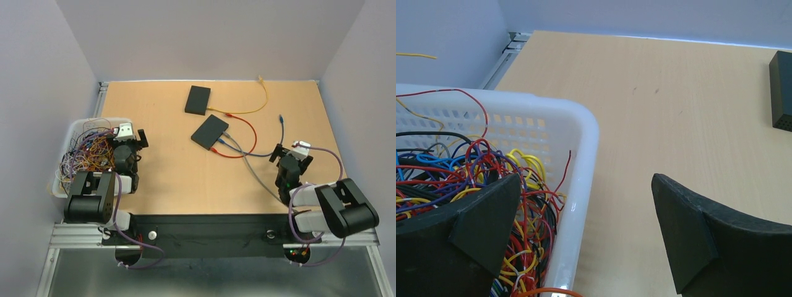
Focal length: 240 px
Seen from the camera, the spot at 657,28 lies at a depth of 0.45 m.
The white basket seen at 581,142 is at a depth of 0.18 m.
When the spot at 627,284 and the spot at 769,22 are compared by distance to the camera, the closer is the spot at 627,284.
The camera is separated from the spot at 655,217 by 0.25 m.
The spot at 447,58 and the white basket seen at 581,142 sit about 0.31 m from each other.
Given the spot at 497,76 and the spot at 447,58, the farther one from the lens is the spot at 497,76.
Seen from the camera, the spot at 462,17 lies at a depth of 0.38 m.
